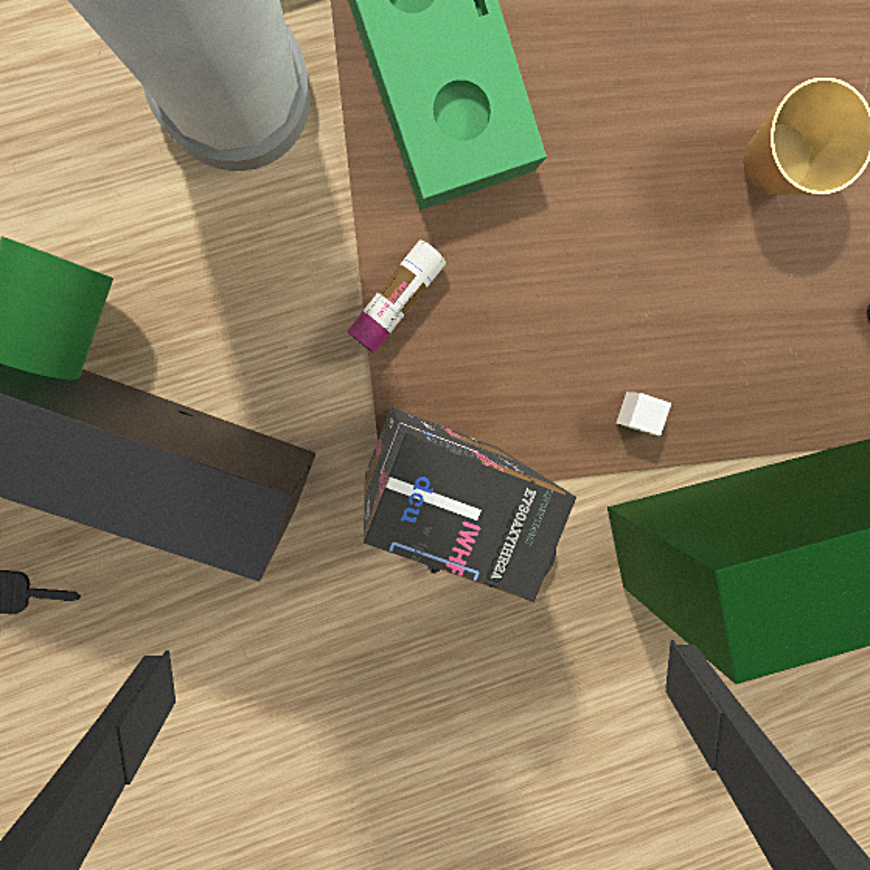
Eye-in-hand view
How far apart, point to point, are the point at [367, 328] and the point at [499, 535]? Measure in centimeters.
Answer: 17.1
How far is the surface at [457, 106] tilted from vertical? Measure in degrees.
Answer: 90
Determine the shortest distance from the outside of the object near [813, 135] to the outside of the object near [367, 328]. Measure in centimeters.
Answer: 19.5
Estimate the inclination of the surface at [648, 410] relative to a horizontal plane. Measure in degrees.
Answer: 0
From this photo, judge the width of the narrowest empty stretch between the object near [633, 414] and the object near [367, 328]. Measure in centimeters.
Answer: 14.3
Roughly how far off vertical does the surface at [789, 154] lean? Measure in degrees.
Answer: 90
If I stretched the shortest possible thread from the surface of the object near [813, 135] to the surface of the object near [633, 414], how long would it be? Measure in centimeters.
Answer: 14.0
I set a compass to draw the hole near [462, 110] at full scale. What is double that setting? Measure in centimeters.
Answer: 3.3
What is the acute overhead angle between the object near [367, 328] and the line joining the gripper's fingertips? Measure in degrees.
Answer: 50
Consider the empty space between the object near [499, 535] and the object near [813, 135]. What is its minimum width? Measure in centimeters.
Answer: 22.4
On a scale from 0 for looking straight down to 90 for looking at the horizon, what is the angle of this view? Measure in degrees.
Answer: 9
